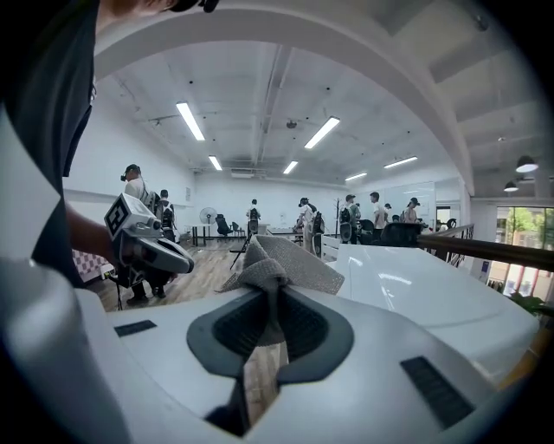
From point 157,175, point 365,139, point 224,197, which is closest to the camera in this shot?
point 157,175

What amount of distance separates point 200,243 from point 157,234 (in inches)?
205.33

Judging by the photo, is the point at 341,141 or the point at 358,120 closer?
the point at 358,120

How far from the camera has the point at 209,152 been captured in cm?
412.5

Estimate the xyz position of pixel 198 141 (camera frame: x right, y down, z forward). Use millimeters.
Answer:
(-2428, -2464, 3394)

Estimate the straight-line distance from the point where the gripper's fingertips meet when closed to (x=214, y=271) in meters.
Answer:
2.781

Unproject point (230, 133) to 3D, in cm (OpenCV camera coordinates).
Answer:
(-132.6, -252.1, 330.7)

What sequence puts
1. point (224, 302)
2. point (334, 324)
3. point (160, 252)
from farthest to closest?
1. point (160, 252)
2. point (224, 302)
3. point (334, 324)

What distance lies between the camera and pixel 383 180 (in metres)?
4.494

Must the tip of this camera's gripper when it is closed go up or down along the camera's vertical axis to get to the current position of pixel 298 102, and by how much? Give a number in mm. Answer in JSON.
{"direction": "up", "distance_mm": 2708}

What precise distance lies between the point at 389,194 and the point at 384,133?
7.989ft

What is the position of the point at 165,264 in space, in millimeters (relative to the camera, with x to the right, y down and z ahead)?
(-178, 70, 169)

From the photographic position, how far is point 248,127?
3133 millimetres

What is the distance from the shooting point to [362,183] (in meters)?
5.459

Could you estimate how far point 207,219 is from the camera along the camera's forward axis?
4911mm

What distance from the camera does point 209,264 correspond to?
277.4cm

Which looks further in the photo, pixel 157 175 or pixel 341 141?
pixel 341 141

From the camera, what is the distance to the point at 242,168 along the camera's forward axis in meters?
5.189

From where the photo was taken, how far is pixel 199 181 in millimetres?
5251

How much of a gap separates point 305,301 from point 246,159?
579.5 cm

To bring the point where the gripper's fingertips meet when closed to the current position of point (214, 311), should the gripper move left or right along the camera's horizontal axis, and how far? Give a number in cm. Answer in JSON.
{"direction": "left", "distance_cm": 2.7}

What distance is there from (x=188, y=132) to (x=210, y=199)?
2936mm

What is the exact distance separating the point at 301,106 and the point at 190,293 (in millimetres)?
4249

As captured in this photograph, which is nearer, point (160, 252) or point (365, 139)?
point (160, 252)

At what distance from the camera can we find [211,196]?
17.470ft

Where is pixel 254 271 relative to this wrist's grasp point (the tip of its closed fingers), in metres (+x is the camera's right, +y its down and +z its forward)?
(-0.010, -0.013, -0.008)

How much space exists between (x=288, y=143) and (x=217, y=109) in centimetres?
252.0
